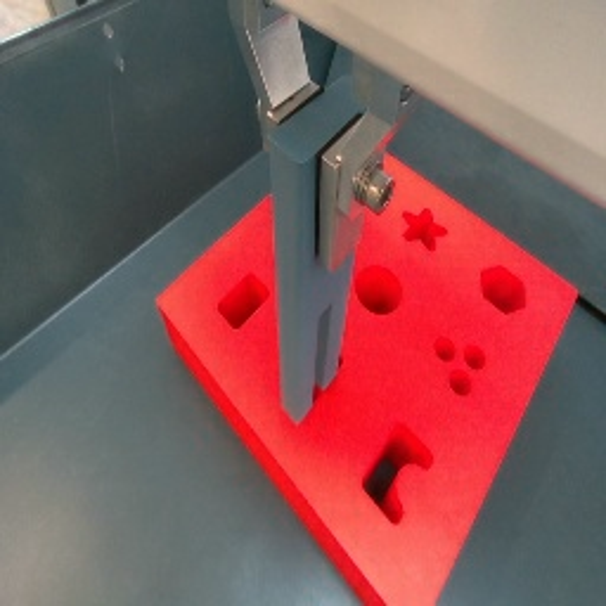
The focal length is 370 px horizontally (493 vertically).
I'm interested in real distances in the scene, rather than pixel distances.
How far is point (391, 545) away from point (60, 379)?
26.7 centimetres

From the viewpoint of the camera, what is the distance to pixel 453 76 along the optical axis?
7.0 cm

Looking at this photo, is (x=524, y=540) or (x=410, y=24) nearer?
(x=410, y=24)

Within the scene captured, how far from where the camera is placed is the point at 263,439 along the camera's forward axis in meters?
0.23

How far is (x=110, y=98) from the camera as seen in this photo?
0.30 m

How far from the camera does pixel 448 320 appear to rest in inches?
10.39

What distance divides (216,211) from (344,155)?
292 millimetres

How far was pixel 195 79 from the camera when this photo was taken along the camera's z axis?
1.143 ft

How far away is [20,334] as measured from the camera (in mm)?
311

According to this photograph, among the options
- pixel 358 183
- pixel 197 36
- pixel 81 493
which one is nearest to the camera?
pixel 358 183

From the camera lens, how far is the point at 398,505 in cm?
21.2

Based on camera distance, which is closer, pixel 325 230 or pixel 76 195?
pixel 325 230

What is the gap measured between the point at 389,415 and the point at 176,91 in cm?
28.4

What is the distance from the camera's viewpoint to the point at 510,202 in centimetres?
35.3

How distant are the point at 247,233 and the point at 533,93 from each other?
0.826 ft

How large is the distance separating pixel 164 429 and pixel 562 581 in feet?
0.92

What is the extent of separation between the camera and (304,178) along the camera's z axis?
117 mm

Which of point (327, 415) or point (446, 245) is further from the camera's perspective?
point (446, 245)

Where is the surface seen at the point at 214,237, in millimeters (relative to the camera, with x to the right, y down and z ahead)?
(-82, -49, 368)

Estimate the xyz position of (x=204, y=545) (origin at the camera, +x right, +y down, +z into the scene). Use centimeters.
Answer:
(-6.0, 12.1, 24.3)

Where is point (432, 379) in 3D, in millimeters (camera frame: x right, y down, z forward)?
(89, 38, 243)

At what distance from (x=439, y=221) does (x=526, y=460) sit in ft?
0.50

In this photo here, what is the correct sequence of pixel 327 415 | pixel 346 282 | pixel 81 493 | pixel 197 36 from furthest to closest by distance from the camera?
pixel 197 36
pixel 81 493
pixel 327 415
pixel 346 282
